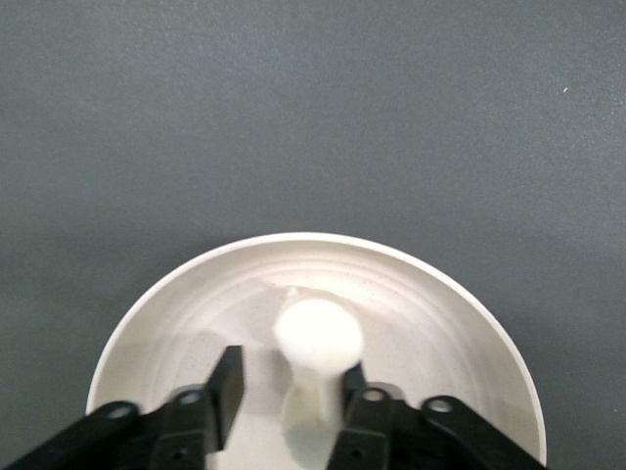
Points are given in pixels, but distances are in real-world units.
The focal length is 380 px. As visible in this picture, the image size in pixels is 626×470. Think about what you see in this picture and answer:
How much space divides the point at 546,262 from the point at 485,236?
0.030m

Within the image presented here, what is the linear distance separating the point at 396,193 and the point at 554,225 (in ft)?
0.235

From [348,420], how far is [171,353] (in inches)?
4.31

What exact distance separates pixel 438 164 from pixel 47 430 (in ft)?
0.803

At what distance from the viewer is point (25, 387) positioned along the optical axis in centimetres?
20.1

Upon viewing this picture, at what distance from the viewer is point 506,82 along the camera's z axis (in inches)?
6.35

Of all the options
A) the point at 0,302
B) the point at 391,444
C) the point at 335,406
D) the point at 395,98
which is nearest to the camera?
the point at 391,444

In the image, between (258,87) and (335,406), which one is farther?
(258,87)

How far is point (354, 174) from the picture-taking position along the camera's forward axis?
0.562 ft

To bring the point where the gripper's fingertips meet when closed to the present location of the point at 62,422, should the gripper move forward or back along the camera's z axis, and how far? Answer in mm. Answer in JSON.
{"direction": "forward", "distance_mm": 38}

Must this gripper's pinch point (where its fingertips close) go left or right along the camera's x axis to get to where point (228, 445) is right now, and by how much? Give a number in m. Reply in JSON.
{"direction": "left", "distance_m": 0.034}

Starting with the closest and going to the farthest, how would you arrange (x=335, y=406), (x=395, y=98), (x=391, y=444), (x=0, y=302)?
(x=391, y=444) → (x=335, y=406) → (x=395, y=98) → (x=0, y=302)

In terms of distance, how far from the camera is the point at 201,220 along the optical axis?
18.0 cm

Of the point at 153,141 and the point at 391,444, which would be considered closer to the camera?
the point at 391,444

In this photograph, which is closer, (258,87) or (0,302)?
(258,87)

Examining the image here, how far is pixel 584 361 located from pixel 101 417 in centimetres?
19.9

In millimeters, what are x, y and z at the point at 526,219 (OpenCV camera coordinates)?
(94, -9, 169)

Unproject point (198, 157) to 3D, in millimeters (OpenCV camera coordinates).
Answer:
(-55, -38, 176)

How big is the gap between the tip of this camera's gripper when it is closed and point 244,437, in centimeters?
5.2

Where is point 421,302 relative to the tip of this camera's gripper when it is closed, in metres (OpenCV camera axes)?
(0.056, -0.035, 0.002)

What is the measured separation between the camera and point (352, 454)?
8.6 centimetres

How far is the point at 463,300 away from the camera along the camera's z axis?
15.5cm

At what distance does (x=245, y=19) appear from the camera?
0.165 m

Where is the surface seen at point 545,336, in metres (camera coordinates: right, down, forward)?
(0.107, 0.045, 0.176)

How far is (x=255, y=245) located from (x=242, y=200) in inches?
1.33

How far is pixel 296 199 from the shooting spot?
0.574 ft

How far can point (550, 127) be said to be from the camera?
16.3 centimetres
